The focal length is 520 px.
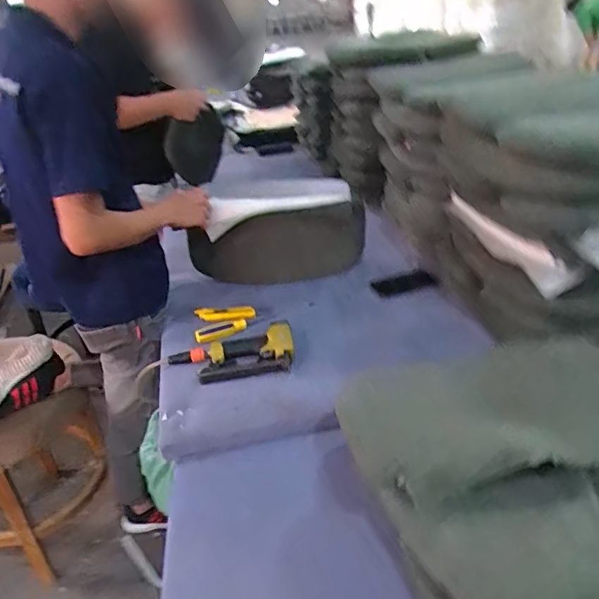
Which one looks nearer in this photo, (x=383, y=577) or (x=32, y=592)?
(x=383, y=577)

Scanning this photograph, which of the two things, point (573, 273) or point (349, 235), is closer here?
point (573, 273)

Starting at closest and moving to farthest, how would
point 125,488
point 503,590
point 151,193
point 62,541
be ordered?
point 503,590, point 125,488, point 62,541, point 151,193

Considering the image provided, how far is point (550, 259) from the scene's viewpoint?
858 mm

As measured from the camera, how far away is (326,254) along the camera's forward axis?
137.4 centimetres

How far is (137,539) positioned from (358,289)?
43.73 inches

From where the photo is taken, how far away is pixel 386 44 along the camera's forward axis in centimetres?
147.6

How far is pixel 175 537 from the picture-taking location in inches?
32.63

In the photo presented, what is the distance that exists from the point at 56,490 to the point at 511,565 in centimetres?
182.0

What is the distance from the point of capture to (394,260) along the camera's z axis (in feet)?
4.458

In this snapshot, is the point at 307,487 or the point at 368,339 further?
the point at 368,339

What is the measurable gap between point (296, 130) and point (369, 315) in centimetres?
135.0

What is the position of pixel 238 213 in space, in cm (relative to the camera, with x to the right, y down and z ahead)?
(-14.6, -20.5, 124.8)

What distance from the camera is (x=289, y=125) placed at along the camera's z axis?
7.496 ft

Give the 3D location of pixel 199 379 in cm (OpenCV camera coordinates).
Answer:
(-20.3, 16.1, 105.3)

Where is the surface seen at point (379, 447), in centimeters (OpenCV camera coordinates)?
(10.4, 19.3, 68.3)

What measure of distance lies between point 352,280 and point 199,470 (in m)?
0.637

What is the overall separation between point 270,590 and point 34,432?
0.859 meters

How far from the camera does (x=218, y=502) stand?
0.846 metres

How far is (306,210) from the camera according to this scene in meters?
1.286

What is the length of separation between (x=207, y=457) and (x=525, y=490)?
51.3 centimetres

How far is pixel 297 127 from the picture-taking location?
90.08 inches

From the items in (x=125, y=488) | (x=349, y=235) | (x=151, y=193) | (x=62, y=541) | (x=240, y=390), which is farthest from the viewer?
(x=151, y=193)
